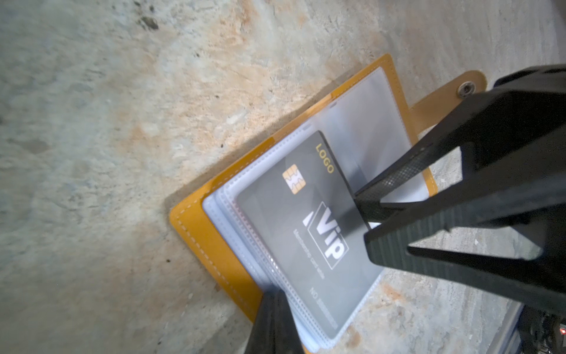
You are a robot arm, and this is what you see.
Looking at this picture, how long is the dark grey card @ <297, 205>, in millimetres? approx. 85 millimetres
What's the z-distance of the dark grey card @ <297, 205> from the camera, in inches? approx. 3.7 inches
